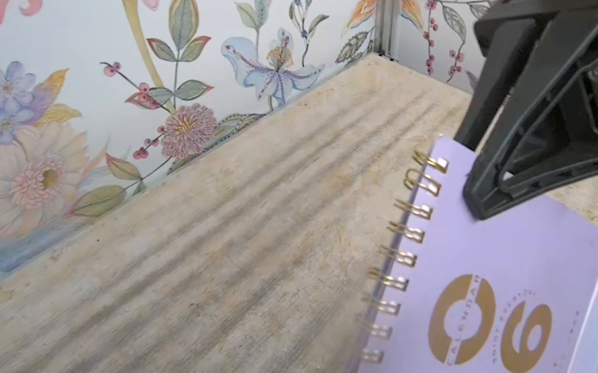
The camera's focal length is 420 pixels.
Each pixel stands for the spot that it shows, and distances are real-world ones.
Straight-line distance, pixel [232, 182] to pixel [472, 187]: 48.7 cm.
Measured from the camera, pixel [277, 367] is 41.6 cm away.
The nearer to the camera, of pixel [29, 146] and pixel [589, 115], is pixel [589, 115].
